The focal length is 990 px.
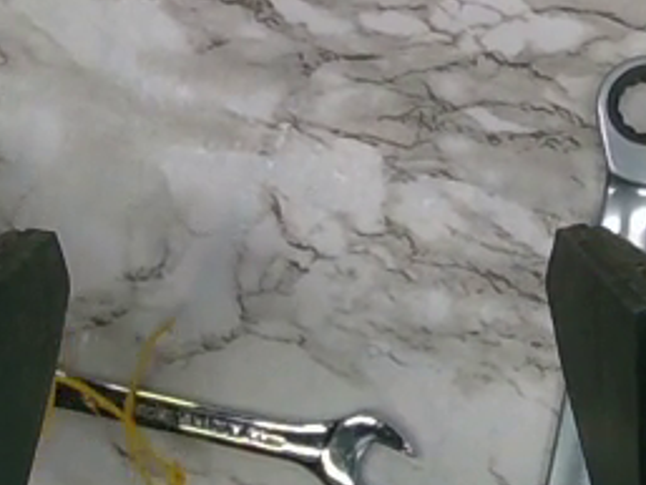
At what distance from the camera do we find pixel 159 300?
343 mm

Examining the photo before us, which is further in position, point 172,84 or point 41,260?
point 172,84

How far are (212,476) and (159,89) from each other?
13.3 cm

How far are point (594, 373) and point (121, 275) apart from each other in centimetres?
24.1

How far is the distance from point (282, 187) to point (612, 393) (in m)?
0.224

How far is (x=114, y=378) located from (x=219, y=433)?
43 mm

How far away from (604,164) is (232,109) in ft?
0.418

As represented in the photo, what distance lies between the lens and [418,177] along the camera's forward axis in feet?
1.072

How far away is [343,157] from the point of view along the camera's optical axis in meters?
0.334

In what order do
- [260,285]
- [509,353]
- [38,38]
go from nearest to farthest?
1. [509,353]
2. [260,285]
3. [38,38]

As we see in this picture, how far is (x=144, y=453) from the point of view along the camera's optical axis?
33.9 centimetres

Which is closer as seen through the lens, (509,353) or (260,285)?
(509,353)

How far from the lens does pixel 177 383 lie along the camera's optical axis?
0.339 metres

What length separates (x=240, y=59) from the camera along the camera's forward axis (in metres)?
0.346

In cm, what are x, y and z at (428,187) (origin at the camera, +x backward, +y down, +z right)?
(-32.6, -1.9, 3.5)

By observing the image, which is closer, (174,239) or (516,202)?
(516,202)

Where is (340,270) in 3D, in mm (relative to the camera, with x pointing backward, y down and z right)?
(-330, 8, 6)

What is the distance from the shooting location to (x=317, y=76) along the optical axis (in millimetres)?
338

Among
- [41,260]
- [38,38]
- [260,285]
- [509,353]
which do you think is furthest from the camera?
[38,38]

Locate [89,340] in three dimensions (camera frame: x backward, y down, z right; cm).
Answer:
(-34.8, 3.3, -8.0)

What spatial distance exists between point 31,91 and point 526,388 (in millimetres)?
205

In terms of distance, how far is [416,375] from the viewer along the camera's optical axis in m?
0.321

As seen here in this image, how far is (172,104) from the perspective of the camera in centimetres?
35.0
